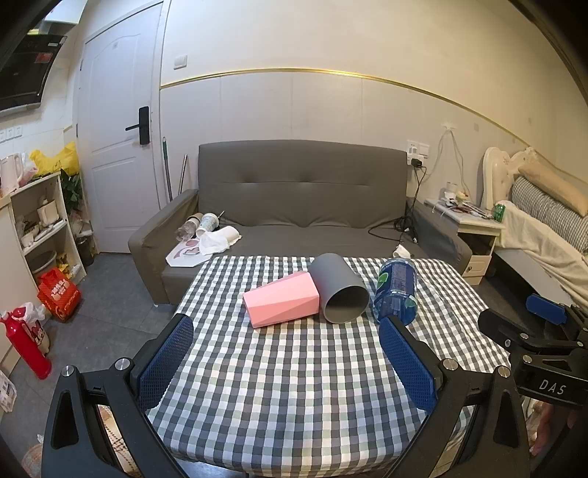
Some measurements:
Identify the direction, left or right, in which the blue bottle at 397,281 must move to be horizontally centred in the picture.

Left.

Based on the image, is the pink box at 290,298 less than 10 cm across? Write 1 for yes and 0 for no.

1

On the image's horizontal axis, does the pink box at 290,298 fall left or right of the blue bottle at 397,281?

Left.

